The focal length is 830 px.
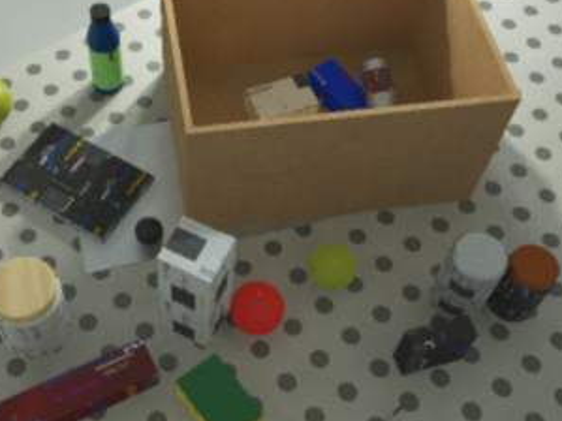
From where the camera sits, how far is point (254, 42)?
4.140 feet

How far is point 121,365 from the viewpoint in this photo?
0.98m

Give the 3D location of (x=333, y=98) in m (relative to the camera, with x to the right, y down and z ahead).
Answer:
(0.075, -0.165, 1.231)

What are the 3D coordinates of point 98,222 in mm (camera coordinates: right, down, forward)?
(-250, 17, 1109)

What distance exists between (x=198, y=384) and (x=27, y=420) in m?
0.20

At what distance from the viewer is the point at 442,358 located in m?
1.04

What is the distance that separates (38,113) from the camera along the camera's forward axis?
3.992 ft

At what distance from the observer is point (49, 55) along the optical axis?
1.28 meters

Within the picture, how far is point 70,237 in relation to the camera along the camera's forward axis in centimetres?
110.9

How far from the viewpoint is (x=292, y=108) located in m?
1.22

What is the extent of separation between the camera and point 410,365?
3.364 feet

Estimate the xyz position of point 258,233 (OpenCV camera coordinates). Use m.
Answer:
(-0.033, 0.032, 1.138)

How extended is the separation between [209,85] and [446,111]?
408 millimetres

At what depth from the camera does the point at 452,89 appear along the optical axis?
1.19 m

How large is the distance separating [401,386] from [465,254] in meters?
0.18
